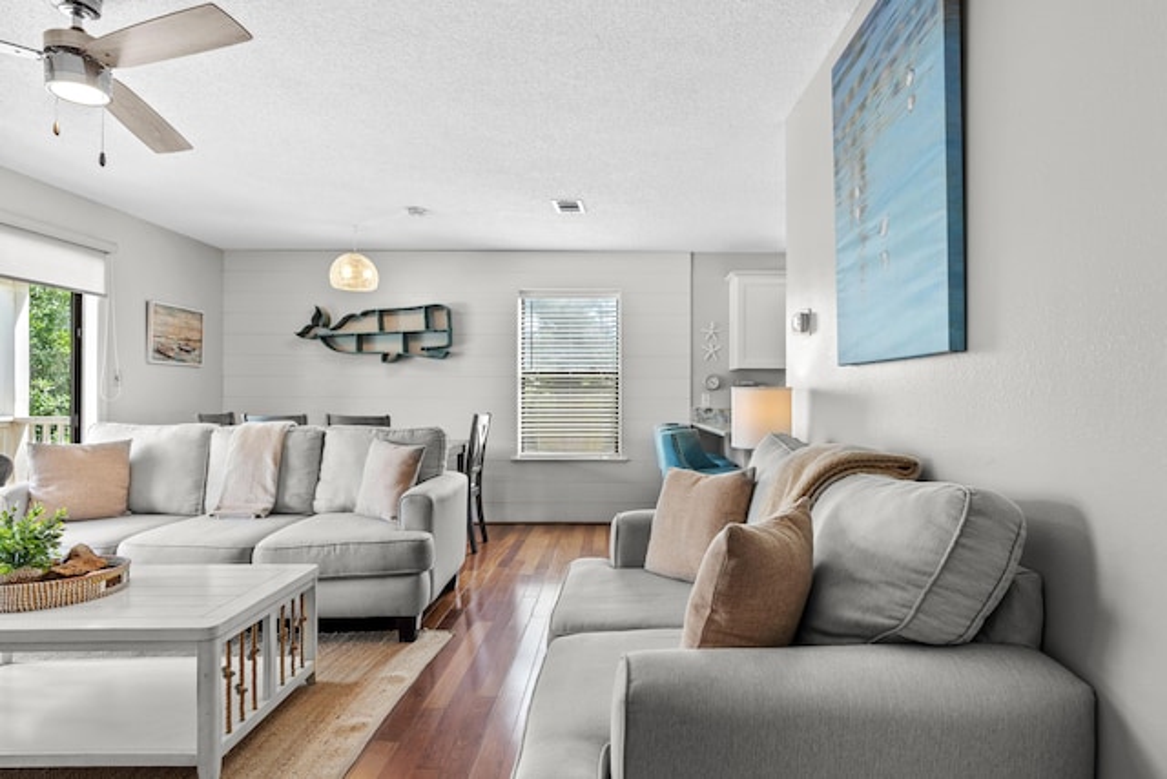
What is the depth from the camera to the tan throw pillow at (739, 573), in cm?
142.0
